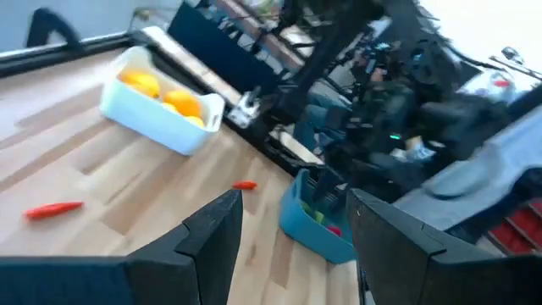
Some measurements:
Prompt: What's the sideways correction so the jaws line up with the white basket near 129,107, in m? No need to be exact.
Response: 0.25 m to the left

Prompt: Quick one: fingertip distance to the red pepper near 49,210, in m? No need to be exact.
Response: about 0.34 m

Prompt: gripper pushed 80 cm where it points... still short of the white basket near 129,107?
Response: no

